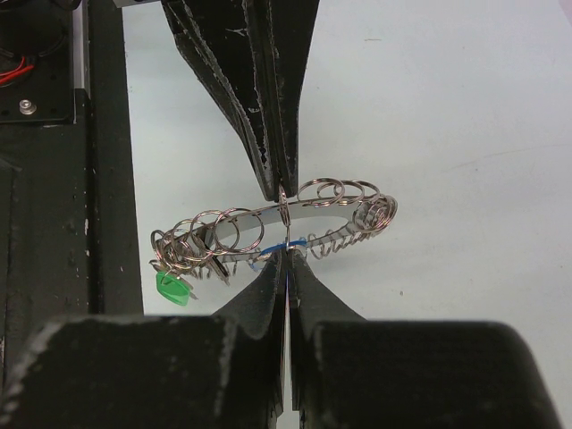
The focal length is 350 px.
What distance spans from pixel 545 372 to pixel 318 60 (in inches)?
17.39

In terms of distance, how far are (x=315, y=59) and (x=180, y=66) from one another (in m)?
0.168

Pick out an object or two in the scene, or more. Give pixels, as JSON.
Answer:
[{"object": "keyring", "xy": [331, 219]}, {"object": "green tag", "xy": [172, 288]}]

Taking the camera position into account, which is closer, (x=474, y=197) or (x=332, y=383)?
(x=332, y=383)

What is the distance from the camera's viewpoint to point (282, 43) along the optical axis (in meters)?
0.105

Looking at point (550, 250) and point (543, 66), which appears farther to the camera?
point (543, 66)

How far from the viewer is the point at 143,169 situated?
0.349 m

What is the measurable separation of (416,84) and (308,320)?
1.544 feet

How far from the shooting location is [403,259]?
37.8 centimetres

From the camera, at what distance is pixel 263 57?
107 mm

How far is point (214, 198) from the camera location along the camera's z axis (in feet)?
1.163

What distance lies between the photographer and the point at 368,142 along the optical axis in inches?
16.49

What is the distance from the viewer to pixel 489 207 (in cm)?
42.5

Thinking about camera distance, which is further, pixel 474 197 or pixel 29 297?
pixel 474 197

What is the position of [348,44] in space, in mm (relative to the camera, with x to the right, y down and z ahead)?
(77, -231, 464)

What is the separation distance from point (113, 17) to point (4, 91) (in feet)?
0.484

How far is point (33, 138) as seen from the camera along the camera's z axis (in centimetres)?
33.1

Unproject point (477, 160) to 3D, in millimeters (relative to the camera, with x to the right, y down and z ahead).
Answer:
(241, -73, 446)
